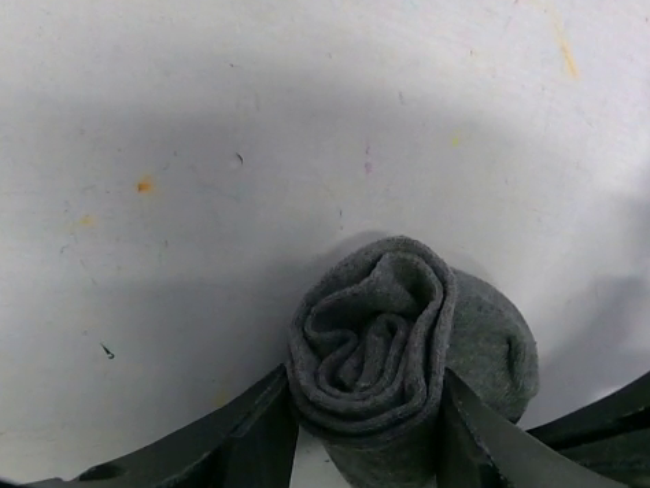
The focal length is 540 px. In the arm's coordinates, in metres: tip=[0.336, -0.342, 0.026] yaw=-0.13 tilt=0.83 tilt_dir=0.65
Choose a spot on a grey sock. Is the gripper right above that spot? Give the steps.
Grey sock: at (391, 315)
Spot straight below the gripper: (363, 375)
Error right in the picture ≈ 0.003 m
Error up in the picture ≈ 0.020 m
Picture right, in the arm's axes = (cos(yaw), sin(yaw)) = (cos(-0.13), sin(-0.13)) = (0.992, -0.130)
Picture up, in the arm's axes = (-sin(yaw), cos(yaw)) = (0.130, 0.992)
Move = error right × picture right + error up × picture up = 0.003 × (0.992, -0.130) + 0.020 × (0.130, 0.992) = (0.006, 0.019) m
Target = tip + move = (0.336, -0.342) + (0.006, 0.019) = (0.342, -0.323) m
Distance to move = √(0.006² + 0.019²) = 0.01992 m
Lined up (within 0.02 m)? 0.01992 < 0.02, so yes
